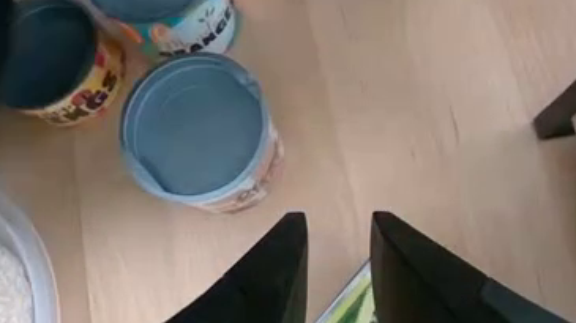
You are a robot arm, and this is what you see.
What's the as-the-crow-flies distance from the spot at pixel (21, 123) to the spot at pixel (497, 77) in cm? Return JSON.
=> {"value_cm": 25.9}
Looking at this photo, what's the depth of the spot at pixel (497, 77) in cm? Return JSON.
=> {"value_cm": 25.9}
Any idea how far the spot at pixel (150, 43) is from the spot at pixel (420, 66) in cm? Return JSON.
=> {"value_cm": 13.7}
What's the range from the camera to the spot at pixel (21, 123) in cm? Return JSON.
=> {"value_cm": 28.6}
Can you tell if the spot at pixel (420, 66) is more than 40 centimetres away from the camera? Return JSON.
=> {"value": false}
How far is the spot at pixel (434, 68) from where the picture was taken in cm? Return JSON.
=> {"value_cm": 26.4}
